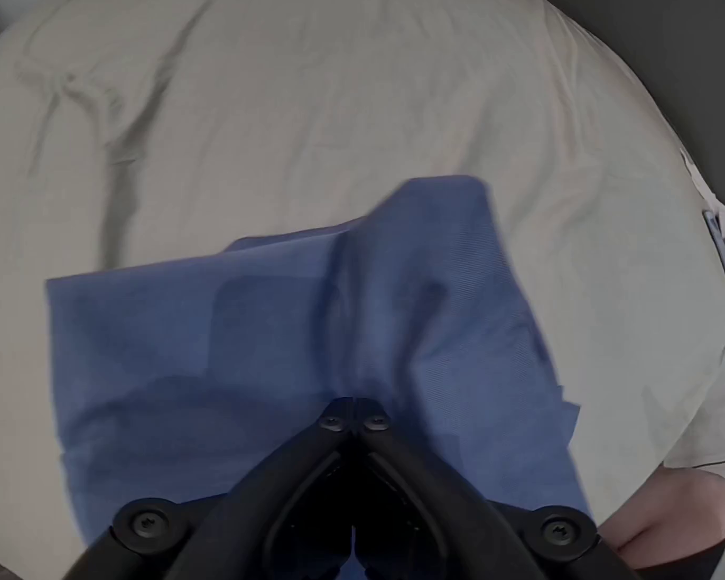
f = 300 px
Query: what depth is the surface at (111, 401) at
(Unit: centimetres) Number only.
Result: 10.2
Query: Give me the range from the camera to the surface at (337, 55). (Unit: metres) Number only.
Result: 0.203
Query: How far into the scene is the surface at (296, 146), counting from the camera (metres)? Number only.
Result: 0.164
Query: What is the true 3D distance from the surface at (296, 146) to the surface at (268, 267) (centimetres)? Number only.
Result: 8.3
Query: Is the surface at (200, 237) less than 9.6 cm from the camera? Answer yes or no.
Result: No
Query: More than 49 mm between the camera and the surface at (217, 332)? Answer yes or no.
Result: Yes
